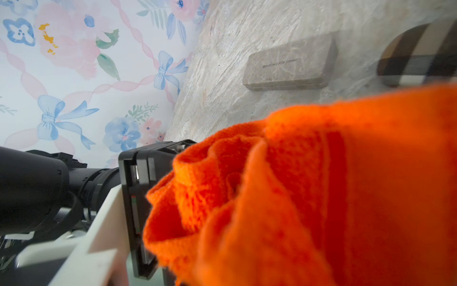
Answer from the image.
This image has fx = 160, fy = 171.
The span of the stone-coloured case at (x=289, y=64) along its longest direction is 16 cm.
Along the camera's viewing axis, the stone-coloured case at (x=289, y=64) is 28 cm out.
